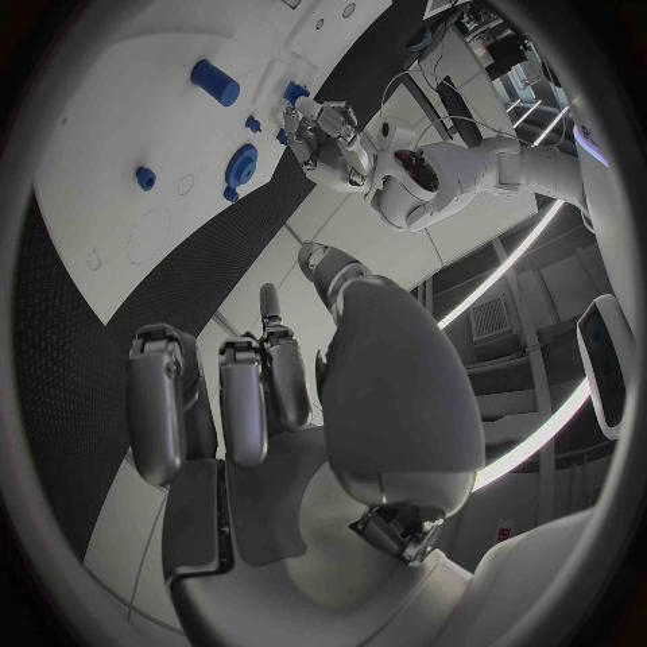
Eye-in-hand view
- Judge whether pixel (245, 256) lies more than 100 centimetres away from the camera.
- No
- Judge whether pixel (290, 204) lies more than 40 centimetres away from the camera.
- Yes
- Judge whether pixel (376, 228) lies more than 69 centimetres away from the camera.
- Yes
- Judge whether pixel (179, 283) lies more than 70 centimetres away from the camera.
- No
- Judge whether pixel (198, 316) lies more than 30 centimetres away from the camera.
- Yes
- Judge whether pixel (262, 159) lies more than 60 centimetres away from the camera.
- No
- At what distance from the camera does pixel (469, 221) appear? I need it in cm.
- ~114.2 centimetres
